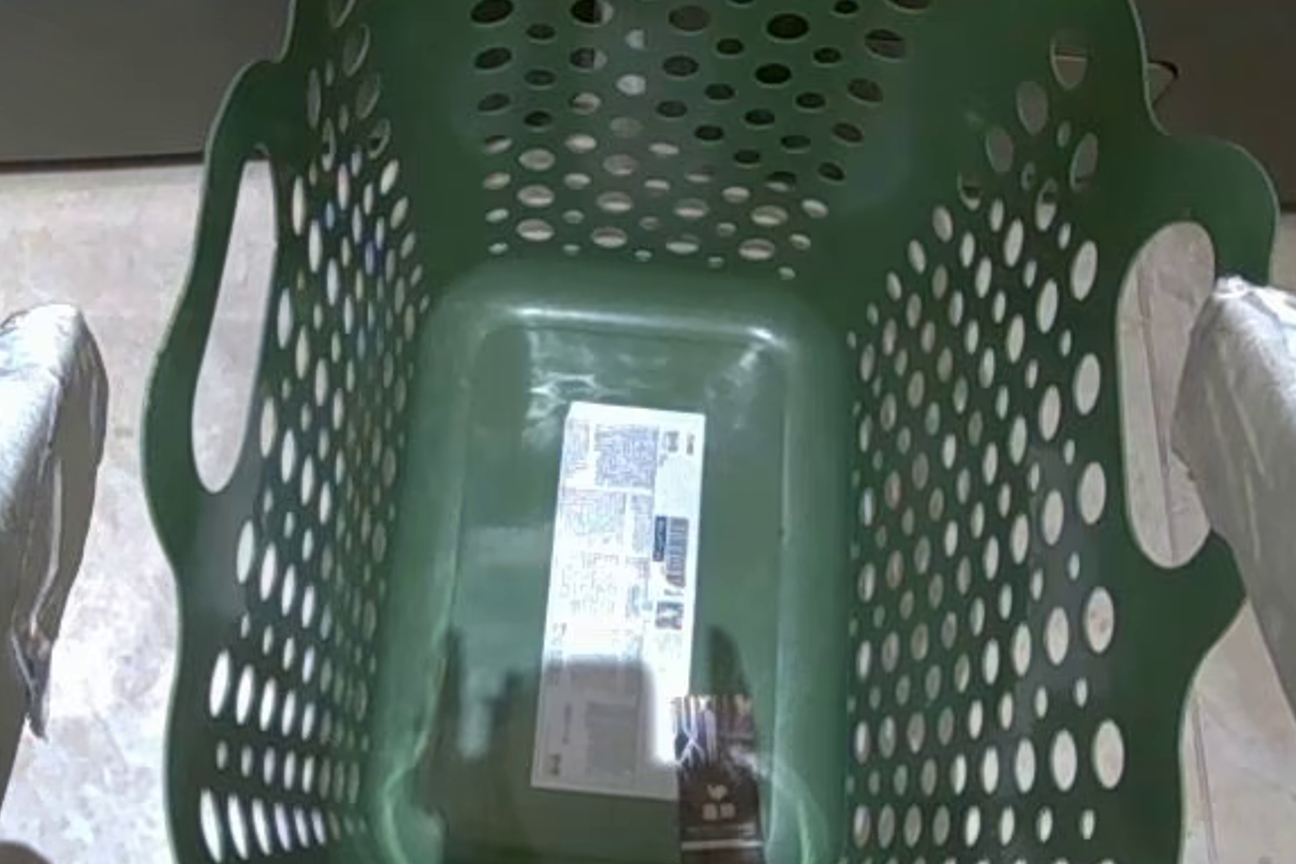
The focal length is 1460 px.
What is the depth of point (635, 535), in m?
0.731
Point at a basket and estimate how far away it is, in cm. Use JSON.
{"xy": [1019, 256], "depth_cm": 53.1}
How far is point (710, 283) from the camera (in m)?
0.738
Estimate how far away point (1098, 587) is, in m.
0.443
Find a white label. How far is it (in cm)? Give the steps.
Pixel: (617, 594)
Edge pixels: (604, 794), (637, 410)
Size in pixels = √((637 − 604)² + (794 − 410)²) = 385 px
True size ≈ 19.1 cm
Depth = focal length × true size ÷ size in pixels = 1460 × 19.1 ÷ 385 = 72.4 cm
